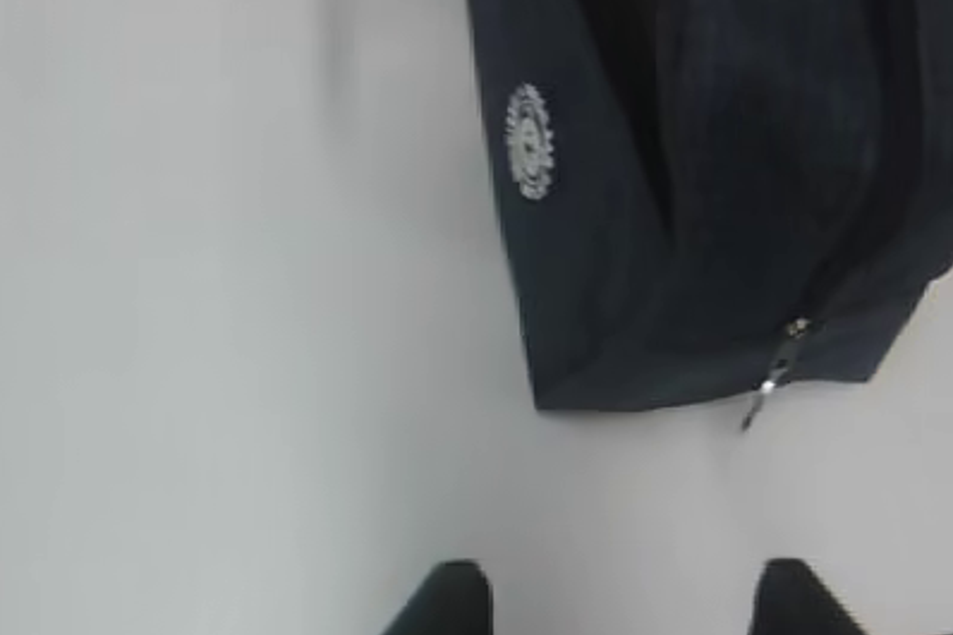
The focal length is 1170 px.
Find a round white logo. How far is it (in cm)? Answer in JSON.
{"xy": [527, 128], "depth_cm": 35.5}
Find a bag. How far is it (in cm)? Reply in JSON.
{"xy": [793, 37], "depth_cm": 24.6}
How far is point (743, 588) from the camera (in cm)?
38.7
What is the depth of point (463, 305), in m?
0.403
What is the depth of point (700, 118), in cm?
25.2
